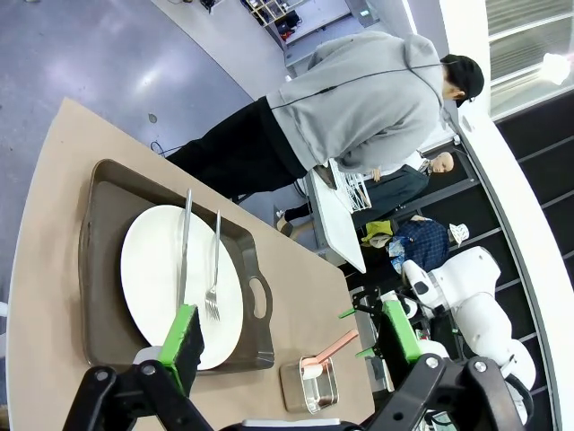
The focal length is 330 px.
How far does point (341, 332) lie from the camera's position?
1.028 m

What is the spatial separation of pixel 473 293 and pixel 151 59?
7.514 ft

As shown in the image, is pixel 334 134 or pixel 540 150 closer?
pixel 334 134

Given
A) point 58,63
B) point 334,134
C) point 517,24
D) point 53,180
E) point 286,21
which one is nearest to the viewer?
point 53,180

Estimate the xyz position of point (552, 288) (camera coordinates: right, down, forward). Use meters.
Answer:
(3.327, 0.852, 3.020)

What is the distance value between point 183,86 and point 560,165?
15.606 feet

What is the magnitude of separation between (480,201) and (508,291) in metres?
1.295

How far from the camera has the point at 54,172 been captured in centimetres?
33.7

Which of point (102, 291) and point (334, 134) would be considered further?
point (334, 134)

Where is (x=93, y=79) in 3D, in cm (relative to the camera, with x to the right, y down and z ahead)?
(-103.6, -75.7, 141.9)

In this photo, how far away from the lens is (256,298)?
2.163ft

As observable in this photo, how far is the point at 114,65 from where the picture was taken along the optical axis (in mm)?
1595

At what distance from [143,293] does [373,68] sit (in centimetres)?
87.9

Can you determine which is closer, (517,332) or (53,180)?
(53,180)

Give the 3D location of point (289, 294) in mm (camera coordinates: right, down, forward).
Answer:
(7, 184, 798)

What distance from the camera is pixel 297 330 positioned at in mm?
769

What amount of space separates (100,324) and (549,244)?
15.181 ft

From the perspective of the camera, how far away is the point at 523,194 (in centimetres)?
357.5

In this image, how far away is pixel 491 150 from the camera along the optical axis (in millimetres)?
3956

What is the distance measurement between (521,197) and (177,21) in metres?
4.556

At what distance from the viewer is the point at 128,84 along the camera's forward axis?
167.1 cm

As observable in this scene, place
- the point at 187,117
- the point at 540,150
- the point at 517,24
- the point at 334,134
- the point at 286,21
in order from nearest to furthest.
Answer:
the point at 334,134
the point at 187,117
the point at 517,24
the point at 540,150
the point at 286,21

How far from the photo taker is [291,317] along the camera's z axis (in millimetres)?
763
